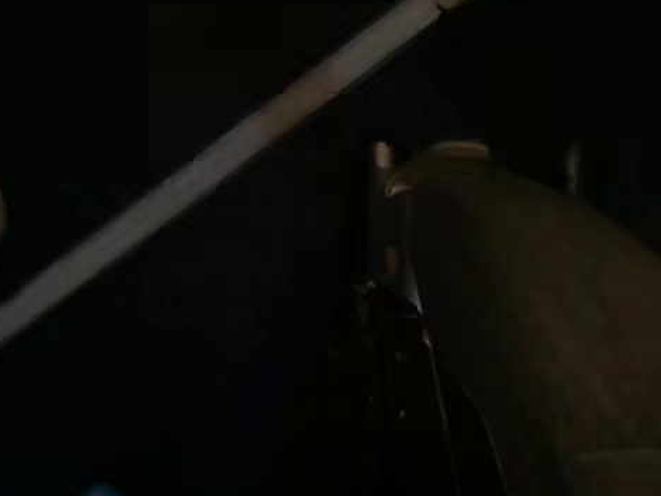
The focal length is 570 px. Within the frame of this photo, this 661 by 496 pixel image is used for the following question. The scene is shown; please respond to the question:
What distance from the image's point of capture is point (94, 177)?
0.544m

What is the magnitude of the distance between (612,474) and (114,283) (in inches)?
21.66

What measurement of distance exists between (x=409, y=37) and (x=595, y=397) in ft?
1.706

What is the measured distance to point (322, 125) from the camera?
1.858 feet

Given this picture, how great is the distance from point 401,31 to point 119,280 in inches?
14.70

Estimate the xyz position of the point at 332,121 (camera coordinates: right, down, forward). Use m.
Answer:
(0.002, -0.126, 0.567)

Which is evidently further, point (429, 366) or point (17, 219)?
point (17, 219)

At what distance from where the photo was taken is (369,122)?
572 millimetres

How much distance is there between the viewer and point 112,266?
0.568 m

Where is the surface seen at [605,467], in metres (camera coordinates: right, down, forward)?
(0.043, 0.034, 0.087)

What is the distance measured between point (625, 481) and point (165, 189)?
521 millimetres

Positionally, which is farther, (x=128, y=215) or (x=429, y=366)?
(x=128, y=215)

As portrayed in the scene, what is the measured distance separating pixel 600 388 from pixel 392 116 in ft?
1.643

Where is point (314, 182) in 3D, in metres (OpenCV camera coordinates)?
(-0.016, -0.067, 0.579)

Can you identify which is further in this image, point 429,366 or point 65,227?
point 65,227

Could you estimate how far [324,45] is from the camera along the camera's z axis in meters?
0.549

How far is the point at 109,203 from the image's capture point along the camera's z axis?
55.3 cm

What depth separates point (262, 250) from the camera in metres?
0.589

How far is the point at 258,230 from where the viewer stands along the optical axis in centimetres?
58.4

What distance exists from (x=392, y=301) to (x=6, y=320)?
1.870ft

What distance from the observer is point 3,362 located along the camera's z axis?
569mm
